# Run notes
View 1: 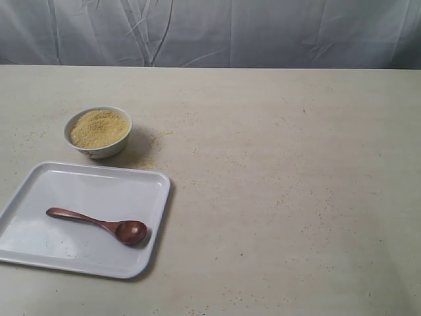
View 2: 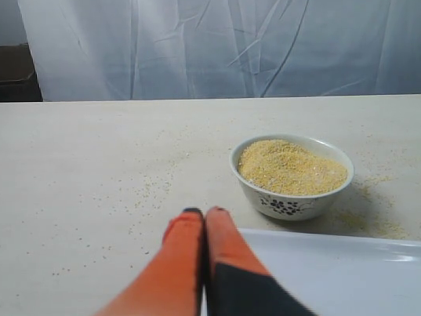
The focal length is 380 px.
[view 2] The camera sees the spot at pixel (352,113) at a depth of 66.0 cm.
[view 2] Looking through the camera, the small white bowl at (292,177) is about 43.4 cm away.
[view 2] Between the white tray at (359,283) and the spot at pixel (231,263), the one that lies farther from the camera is the white tray at (359,283).
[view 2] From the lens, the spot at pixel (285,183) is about 42.6 cm away.
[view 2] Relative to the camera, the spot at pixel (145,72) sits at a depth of 81.3 cm.
